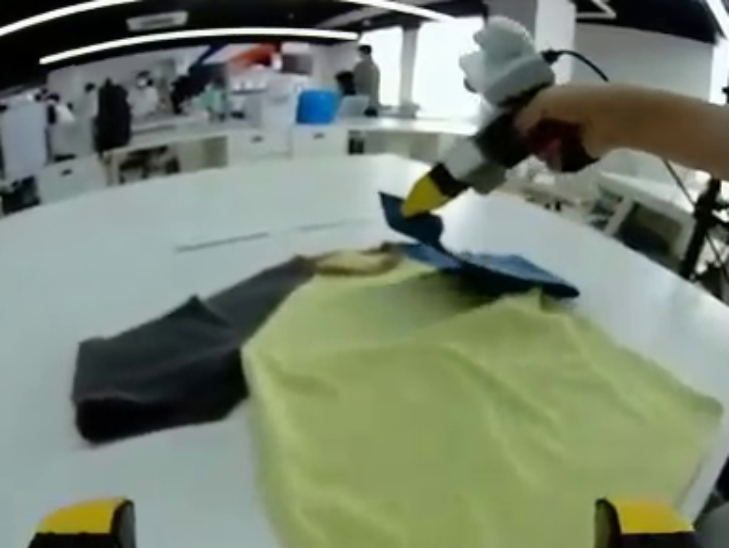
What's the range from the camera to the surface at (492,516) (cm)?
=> about 18.1 cm
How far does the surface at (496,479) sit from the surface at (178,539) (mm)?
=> about 184 mm
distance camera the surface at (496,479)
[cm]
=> about 20.4 cm
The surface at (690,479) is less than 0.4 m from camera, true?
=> yes
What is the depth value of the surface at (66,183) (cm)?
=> about 172.2 cm
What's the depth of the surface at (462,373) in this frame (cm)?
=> about 29.5 cm
